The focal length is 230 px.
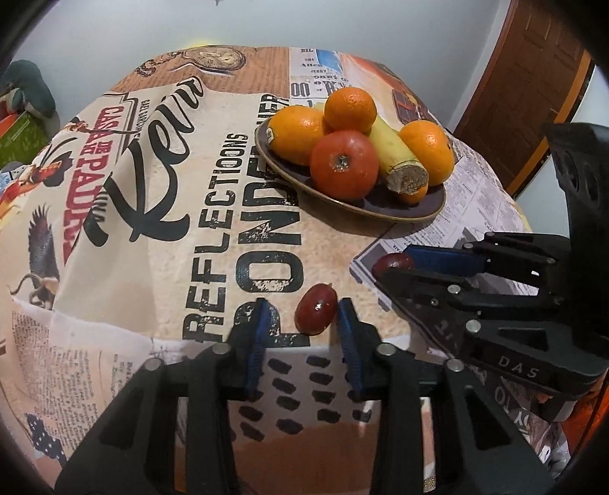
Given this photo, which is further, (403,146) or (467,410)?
(403,146)

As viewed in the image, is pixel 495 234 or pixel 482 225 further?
pixel 482 225

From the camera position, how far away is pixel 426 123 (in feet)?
0.587

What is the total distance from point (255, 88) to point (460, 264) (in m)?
0.355

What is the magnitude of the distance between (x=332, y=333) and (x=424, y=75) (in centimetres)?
192.8

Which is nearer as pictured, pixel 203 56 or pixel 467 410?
pixel 467 410

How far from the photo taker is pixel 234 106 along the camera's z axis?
0.862 feet

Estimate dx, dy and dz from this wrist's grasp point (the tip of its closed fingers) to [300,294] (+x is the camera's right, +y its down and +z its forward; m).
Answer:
(-0.002, -0.006, 0.005)

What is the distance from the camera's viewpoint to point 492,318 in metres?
0.077

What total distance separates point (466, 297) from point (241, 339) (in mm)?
102

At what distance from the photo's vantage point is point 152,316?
0.111 m

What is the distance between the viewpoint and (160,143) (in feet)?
0.583

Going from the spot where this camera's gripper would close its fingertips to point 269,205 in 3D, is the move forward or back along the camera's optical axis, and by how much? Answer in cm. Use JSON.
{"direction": "forward", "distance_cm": 3.6}

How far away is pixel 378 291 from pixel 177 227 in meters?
0.142

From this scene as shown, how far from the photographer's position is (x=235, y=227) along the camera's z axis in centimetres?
15.2

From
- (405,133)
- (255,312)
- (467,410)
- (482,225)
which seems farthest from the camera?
(482,225)

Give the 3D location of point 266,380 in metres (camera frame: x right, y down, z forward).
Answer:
(-0.019, 0.068, 0.102)

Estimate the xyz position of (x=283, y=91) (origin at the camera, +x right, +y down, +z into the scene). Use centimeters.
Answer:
(-3.4, -24.3, 31.3)

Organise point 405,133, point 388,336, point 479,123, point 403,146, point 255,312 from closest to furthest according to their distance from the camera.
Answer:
point 255,312
point 388,336
point 403,146
point 405,133
point 479,123

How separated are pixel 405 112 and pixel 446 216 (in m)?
0.251

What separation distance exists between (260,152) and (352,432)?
19.6 cm

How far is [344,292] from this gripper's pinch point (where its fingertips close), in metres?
0.027

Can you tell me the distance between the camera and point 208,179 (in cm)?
17.3

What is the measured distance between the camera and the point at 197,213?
0.502 ft

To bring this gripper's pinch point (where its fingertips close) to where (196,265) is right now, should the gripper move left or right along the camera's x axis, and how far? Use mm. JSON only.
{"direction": "left", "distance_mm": 67}

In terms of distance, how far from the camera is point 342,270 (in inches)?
5.89

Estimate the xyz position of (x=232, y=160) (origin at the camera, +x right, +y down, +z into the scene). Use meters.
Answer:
(-0.064, -0.075, 0.191)
